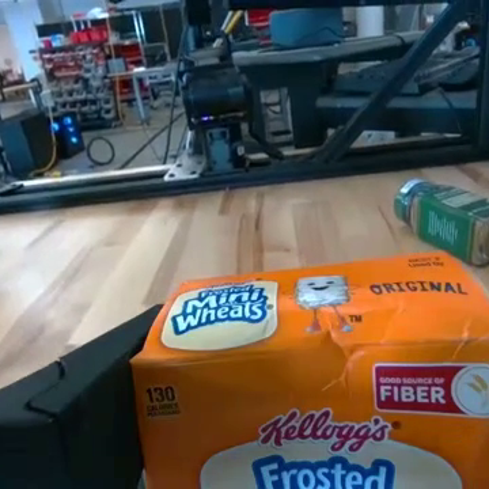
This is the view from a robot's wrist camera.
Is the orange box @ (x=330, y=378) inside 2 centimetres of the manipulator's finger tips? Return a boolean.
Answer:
false
